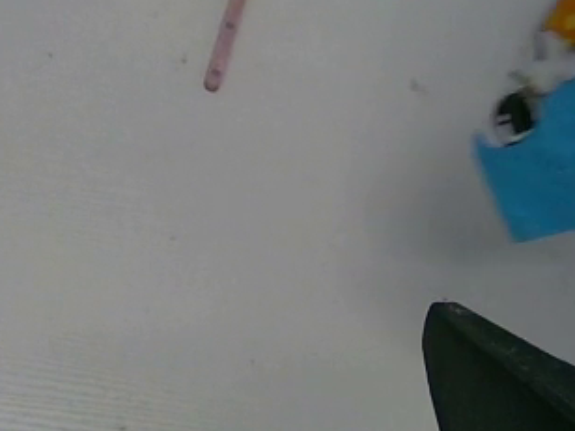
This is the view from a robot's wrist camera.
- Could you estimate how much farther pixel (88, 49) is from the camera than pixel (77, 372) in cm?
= 10.1
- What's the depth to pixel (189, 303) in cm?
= 44.4
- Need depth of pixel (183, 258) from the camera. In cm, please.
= 45.7
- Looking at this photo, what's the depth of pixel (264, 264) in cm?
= 47.4
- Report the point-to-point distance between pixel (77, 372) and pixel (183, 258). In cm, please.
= 9.7
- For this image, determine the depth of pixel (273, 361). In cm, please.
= 44.6
